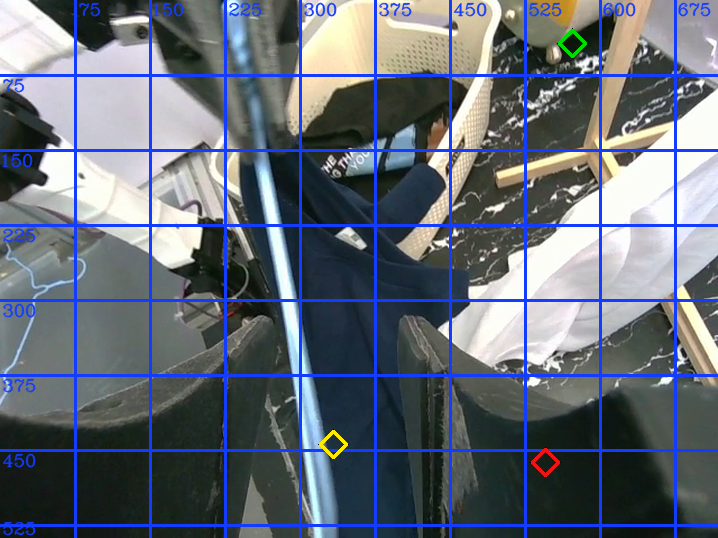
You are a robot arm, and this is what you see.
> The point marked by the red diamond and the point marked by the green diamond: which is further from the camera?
The point marked by the green diamond sits farther back.
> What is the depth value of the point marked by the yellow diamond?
It's about 0.483 meters away.
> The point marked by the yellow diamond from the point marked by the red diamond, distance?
Estimated: 0.468 meters.
